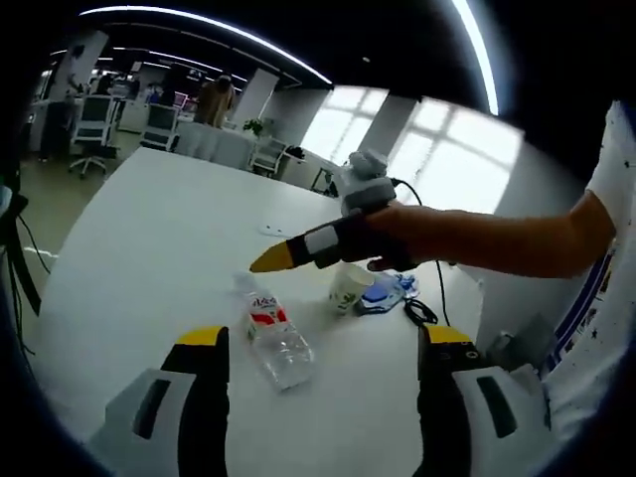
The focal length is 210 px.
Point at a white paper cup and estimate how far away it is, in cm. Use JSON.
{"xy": [352, 280], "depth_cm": 34.4}
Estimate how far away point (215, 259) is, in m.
0.337
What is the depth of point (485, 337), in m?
1.720
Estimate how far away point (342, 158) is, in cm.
367.4
